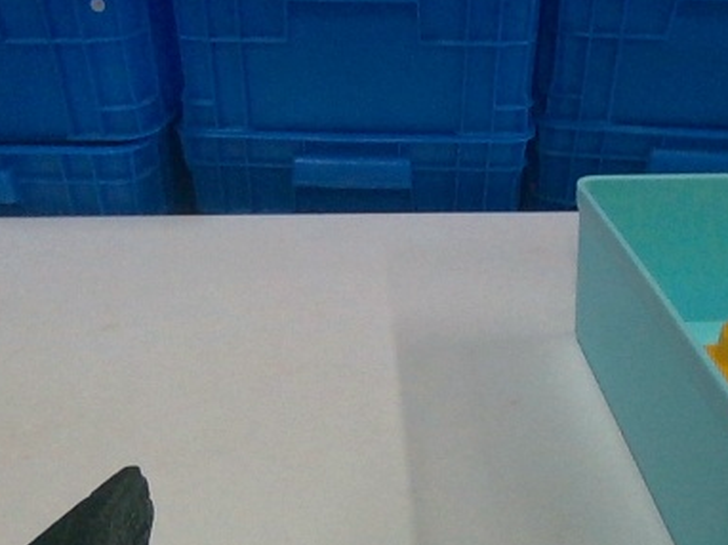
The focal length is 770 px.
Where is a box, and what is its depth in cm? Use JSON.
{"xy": [397, 31], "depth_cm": 61.7}
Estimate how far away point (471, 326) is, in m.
0.49
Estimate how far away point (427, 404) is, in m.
0.42
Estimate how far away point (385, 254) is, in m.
0.58
